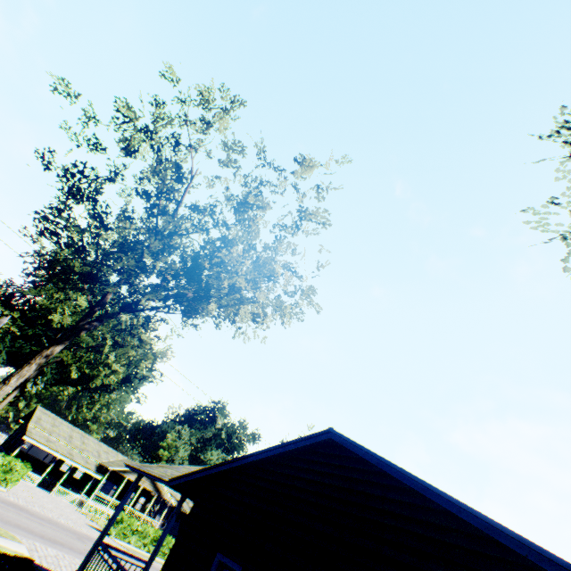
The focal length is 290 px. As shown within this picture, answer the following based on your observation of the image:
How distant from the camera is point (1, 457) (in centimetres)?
2356

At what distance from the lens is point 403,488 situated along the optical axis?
233 inches

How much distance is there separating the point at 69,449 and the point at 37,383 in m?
34.5

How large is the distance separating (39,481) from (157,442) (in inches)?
1535

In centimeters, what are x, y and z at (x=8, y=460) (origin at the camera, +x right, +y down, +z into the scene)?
(-2321, 1469, 2392)

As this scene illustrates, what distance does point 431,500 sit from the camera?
5.48 metres

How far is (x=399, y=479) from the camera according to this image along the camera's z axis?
18.4 feet

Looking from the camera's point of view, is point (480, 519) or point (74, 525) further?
point (74, 525)

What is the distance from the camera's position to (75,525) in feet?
77.6

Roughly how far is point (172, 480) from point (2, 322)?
4057cm

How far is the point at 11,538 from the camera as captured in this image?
1388 cm

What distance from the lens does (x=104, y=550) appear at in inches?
408

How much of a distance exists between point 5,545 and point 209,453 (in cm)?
6107

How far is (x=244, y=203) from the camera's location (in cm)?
1271

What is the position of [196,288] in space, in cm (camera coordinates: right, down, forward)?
(-475, 17, 1527)

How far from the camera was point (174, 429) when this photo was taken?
70.4 meters

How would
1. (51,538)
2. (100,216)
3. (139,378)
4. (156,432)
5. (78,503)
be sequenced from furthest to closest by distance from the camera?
(156,432)
(139,378)
(78,503)
(51,538)
(100,216)

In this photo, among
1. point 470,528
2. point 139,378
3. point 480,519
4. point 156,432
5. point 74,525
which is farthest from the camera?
point 156,432

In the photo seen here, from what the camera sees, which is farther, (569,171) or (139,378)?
(139,378)

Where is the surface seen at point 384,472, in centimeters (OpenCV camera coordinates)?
(220, 417, 637)

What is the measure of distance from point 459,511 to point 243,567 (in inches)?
209

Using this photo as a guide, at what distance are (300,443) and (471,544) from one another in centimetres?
401

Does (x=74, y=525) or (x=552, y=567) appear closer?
(x=552, y=567)
